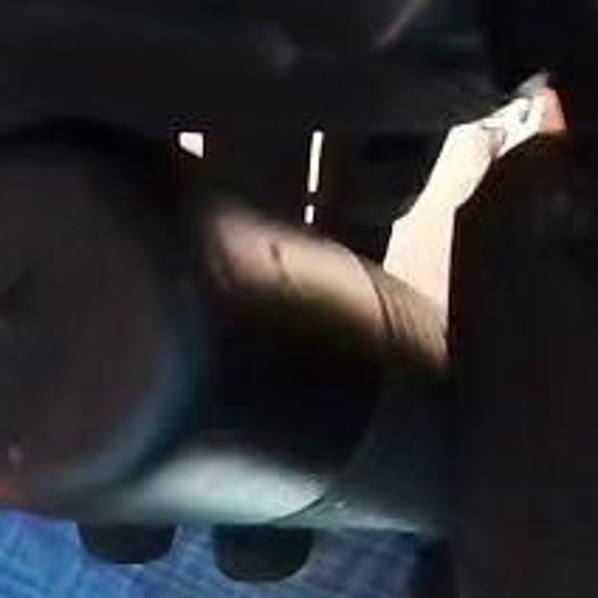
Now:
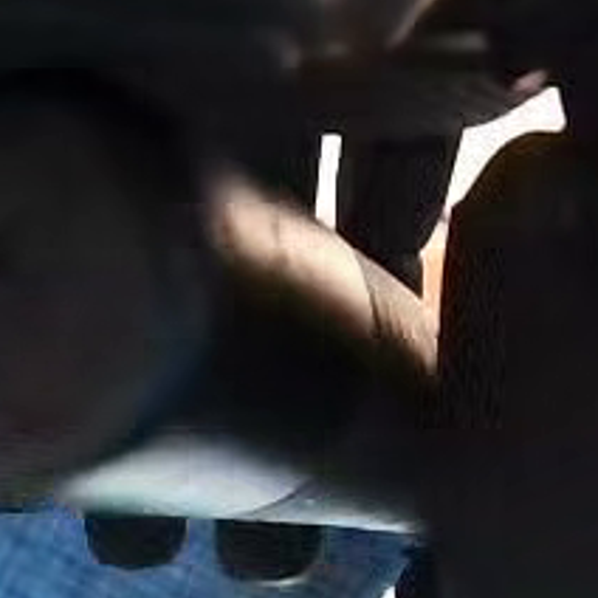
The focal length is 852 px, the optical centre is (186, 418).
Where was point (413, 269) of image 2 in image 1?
hidden
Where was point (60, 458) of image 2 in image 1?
on the gripper
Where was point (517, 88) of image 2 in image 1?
on the gripper
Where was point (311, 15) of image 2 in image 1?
on the gripper
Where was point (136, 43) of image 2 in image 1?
on the gripper
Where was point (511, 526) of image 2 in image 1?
on the gripper
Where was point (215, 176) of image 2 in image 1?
on the gripper
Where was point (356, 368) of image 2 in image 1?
on the gripper
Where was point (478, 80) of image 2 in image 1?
on the gripper
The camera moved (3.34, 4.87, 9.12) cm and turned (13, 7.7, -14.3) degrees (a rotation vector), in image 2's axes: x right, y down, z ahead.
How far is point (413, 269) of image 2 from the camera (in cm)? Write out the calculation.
Match in image 1: hidden, so can't triangulate
Estimated depth ≈ 12.8 cm
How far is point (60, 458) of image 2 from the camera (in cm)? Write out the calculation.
Match in image 1: it moves with the camera, so can't triangulate
Estimated depth ≈ 6.6 cm
